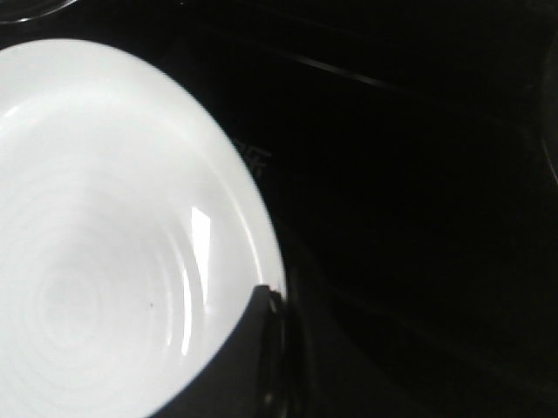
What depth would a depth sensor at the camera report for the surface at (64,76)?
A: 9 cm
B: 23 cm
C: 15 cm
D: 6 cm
C: 15 cm
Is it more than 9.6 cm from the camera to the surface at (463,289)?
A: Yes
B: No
A: Yes
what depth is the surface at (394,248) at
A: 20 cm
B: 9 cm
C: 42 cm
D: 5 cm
A: 20 cm
